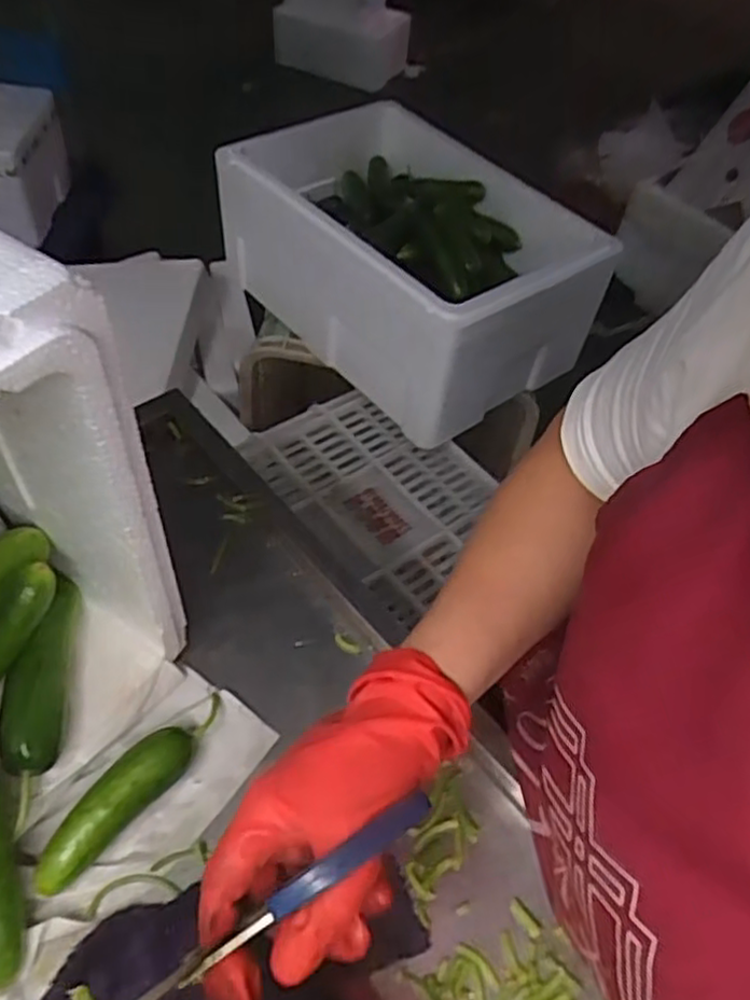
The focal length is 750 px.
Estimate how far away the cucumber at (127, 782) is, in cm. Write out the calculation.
Endpoints: (34, 882), (220, 698)
Physical span ≈ 15.0 cm
Apparent span = √((220 - 34)² + (882 - 698)²) = 262 px
Distance from the camera = focal length × physical span / apparent span = 750 × 15.0 / 262 = 42.9 cm
